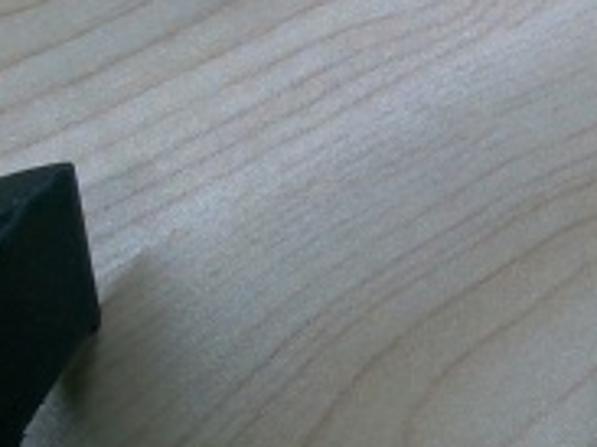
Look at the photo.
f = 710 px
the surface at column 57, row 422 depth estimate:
3.8 inches
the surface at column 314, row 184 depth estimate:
4.1 inches
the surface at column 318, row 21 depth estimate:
4.5 inches
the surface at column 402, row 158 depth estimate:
4.1 inches
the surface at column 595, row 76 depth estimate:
4.2 inches
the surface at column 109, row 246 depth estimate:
4.1 inches
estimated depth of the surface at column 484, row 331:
3.7 inches
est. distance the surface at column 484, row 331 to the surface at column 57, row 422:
2.3 inches
